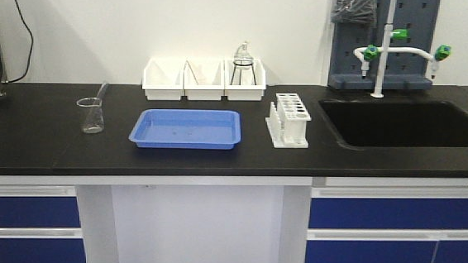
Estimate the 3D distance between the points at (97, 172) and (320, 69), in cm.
105.7
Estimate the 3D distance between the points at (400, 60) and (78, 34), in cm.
135.0
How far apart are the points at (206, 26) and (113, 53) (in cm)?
40.7
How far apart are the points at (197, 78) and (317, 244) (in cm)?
85.9
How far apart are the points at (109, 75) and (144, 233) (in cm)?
68.5
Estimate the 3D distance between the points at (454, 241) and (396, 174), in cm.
29.8
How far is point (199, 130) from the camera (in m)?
1.34
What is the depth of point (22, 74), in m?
1.78
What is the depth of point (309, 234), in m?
1.23
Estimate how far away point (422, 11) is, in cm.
161.2
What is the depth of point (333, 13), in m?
1.57
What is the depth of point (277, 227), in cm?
162.5
